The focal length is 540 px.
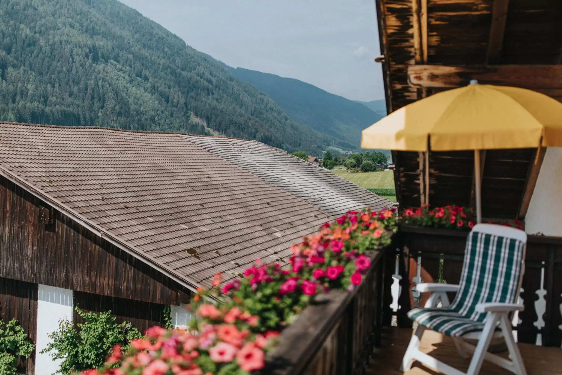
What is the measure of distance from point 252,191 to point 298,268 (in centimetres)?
2210

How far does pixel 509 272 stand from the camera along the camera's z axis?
3598 mm

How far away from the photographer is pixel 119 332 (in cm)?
1462

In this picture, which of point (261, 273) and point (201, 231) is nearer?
point (261, 273)

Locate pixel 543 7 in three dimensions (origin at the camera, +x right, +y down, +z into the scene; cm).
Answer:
(275, -189, 566)

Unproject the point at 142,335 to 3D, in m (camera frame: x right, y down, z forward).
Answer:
(-3.70, 3.96, 14.47)

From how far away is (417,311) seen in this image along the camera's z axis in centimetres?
363

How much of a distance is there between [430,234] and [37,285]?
14554 millimetres

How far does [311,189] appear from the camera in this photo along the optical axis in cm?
2991

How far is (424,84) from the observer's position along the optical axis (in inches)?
229

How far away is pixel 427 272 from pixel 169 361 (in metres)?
3.37

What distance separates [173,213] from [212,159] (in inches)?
391

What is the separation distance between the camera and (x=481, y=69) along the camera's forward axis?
5590 mm

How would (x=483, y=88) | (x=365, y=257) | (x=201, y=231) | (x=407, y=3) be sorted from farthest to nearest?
(x=201, y=231) > (x=407, y=3) > (x=483, y=88) > (x=365, y=257)

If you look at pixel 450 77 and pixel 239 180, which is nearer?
pixel 450 77

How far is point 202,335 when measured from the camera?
1.77 m

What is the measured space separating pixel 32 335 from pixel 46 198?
163 inches

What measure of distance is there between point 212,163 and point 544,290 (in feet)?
77.3

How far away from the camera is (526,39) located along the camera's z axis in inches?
239

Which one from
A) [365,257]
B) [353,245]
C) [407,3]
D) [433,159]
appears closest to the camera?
[365,257]

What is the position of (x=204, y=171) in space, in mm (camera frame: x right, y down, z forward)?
(-3575, -762, 25094)

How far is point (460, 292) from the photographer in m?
3.86

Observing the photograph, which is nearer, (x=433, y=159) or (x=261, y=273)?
(x=261, y=273)
